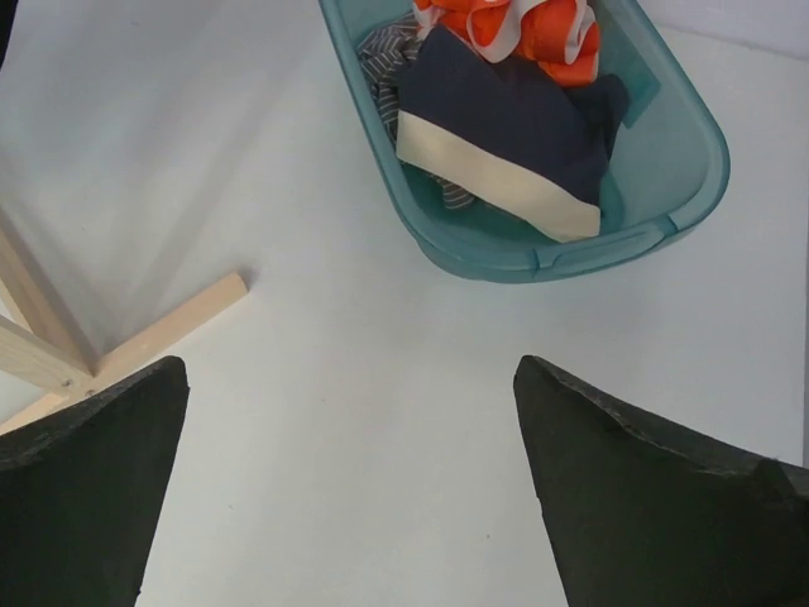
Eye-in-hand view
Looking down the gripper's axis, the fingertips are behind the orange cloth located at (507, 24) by 14 inches.
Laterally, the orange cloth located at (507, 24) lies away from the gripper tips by 5 inches to the right.
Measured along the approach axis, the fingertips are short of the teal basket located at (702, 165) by 8 inches.
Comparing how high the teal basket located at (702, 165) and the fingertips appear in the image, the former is higher.
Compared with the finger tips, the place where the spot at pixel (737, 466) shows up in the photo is lower.
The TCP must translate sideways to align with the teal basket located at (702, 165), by 9 inches to the right.
